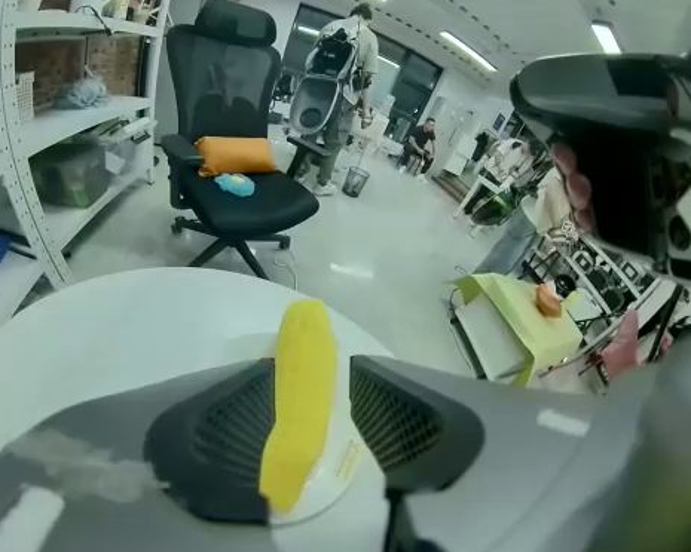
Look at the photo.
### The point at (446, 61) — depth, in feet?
11.1 feet.

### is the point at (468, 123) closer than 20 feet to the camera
Yes.

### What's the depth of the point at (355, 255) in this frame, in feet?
5.0 feet.

